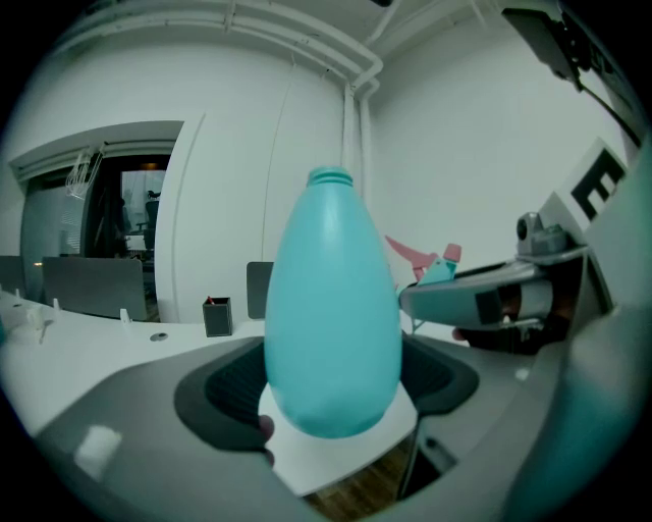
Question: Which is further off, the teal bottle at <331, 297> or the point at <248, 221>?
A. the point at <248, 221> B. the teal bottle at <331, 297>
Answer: A.

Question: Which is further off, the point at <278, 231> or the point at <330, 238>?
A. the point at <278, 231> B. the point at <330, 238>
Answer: A.

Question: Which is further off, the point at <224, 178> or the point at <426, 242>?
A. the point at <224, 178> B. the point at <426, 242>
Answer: B.

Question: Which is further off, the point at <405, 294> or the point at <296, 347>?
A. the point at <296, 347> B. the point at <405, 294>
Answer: B.

